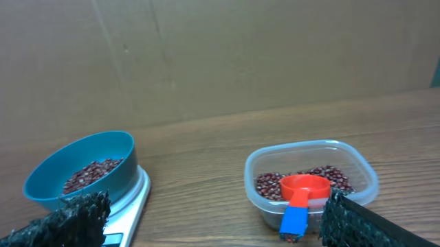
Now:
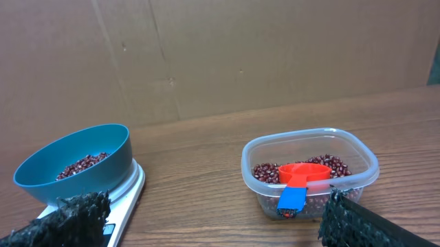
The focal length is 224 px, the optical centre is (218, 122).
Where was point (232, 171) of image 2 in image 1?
[235, 177]
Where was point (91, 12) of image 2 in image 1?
[92, 14]
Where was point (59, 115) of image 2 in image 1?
[62, 116]
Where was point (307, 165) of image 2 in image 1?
[308, 177]
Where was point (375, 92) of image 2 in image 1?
[377, 94]
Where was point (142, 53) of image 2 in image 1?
[144, 55]
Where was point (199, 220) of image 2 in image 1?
[203, 229]
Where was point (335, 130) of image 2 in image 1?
[336, 142]
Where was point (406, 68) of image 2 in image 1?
[410, 71]
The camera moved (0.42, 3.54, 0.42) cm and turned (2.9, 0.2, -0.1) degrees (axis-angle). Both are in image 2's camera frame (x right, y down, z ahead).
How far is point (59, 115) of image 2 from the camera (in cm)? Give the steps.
Same point in image 1: (62, 116)
Lens distortion: small
With the camera's turn undone = (62, 116) rotated by (-2.9, -0.2, 0.1) degrees = (61, 127)
Parallax in y = 127 − 115 = 12 px
Pixels from centre = 127 − 122 = 5 px
Depth = (focal length × move down − pixels from centre × move ahead) ÷ parallax = (224 × 3.54 − 5 × 0.42) ÷ 12 = (792.96 − 2.1) ÷ 12 = 790.86 ÷ 12 = 65.9 cm
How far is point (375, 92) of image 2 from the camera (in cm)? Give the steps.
Same point in image 1: (377, 94)
Lens distortion: small
With the camera's turn undone = (377, 94) rotated by (-2.9, -0.2, 0.1) degrees = (375, 106)
Parallax in y = 106 − 92 = 14 px
Pixels from centre = 106 − 122 = -16 px
Depth = (focal length × move down − pixels from centre × move ahead) ÷ parallax = (224 × 3.54 − (-16) × 0.42) ÷ 14 = (792.96 − (-6.72)) ÷ 14 = 799.68 ÷ 14 = 57.1 cm
